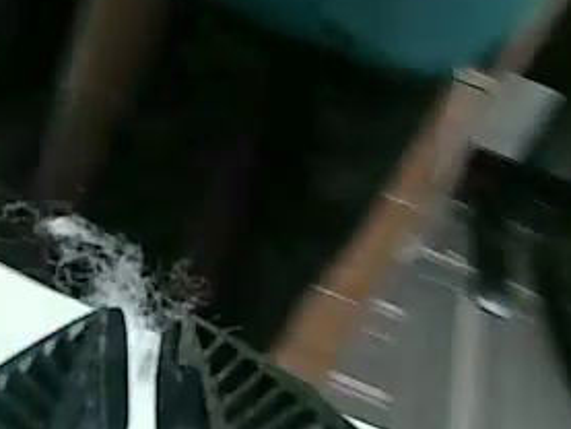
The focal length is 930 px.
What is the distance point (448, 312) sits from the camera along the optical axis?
203.9 cm

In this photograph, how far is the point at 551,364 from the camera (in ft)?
6.626

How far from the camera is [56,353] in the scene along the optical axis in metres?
0.119

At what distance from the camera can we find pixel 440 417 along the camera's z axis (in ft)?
5.825

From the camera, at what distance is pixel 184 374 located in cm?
12.6

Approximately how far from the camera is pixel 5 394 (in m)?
0.109

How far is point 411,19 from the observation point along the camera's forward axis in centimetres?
85.2

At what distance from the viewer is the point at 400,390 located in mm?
1796
